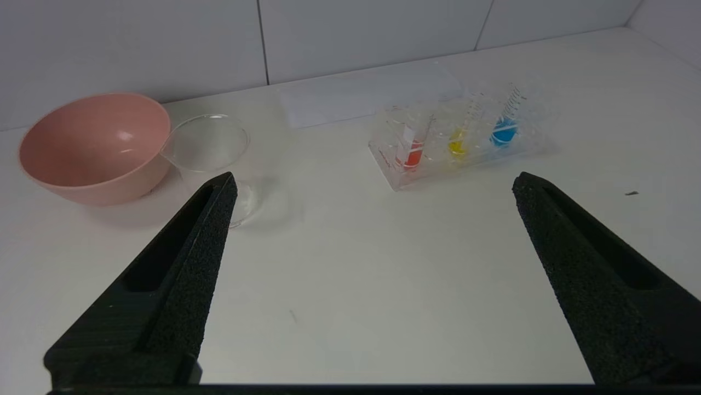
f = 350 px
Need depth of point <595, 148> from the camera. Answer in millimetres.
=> 534 mm
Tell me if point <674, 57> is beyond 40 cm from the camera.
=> yes
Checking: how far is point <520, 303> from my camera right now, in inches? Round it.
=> 15 in
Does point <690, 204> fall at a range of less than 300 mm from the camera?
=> no
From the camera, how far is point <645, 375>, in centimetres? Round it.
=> 7 cm
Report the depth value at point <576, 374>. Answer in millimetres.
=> 341 mm
